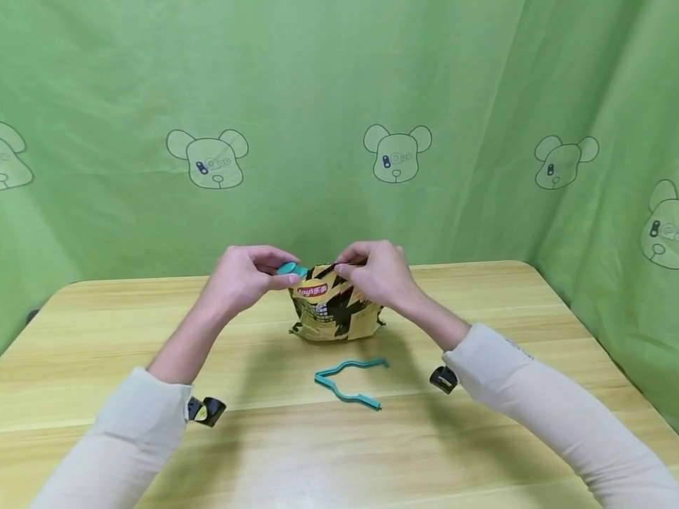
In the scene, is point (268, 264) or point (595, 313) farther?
point (595, 313)

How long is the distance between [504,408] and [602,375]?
14.07 inches

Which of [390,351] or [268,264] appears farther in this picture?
[390,351]

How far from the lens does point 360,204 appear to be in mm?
662

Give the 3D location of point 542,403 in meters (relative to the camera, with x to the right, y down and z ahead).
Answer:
(0.180, 0.147, 0.293)

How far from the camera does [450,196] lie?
0.667 meters

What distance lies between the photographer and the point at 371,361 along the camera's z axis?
55.3cm

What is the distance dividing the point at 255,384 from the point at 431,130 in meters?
0.540

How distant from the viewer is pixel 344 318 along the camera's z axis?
52.7 cm

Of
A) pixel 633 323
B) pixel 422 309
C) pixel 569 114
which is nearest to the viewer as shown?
pixel 422 309

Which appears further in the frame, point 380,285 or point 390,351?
point 390,351

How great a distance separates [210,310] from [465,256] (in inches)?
23.58

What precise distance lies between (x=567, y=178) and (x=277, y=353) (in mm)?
656

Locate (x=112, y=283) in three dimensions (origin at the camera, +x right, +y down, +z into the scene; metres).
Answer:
(-0.433, 0.061, 0.683)

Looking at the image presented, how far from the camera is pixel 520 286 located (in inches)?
27.72

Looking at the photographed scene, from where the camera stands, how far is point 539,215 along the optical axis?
2.313 ft

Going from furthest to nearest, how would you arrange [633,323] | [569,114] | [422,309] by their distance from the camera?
[569,114]
[633,323]
[422,309]

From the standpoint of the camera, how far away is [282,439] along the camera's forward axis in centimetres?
46.4

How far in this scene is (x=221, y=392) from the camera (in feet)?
1.686

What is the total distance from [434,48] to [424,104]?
8.5 centimetres

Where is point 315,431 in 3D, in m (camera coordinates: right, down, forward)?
(-0.032, 0.269, 0.473)

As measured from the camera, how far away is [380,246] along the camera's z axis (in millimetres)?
414

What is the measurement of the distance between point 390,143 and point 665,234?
1.387 ft
